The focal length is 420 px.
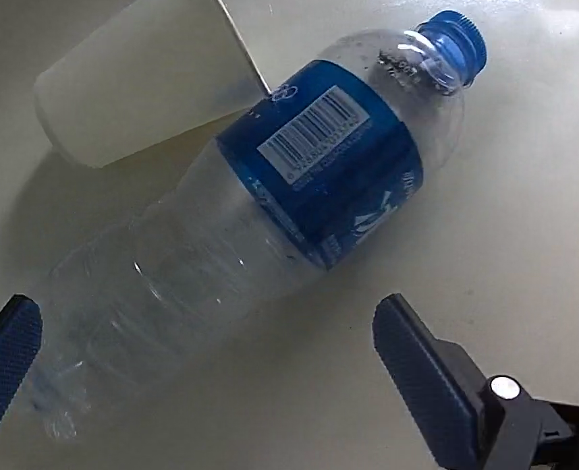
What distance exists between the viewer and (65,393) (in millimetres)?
158

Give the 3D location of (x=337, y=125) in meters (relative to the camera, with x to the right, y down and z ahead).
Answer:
(0.016, -0.033, 0.125)

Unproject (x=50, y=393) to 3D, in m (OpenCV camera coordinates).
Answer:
(-0.105, 0.076, 0.158)

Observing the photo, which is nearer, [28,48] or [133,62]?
[133,62]

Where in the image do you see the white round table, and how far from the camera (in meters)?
(509,106), 0.175 meters

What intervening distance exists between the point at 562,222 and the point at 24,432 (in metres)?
0.27

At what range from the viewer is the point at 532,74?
178 mm

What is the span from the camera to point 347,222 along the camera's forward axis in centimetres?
13.3

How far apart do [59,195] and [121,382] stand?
9.3 cm

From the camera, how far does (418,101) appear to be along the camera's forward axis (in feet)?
0.43

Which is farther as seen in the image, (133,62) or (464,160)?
(464,160)

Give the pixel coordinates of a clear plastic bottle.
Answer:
[240,201]

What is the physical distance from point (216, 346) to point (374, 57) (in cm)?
12.5

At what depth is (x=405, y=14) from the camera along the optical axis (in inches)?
7.29

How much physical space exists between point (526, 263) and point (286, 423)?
122 mm

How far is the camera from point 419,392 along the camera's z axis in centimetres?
8.9

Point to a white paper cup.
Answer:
(138, 86)

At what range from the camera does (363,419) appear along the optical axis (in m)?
0.15

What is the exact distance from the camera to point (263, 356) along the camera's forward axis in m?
0.16
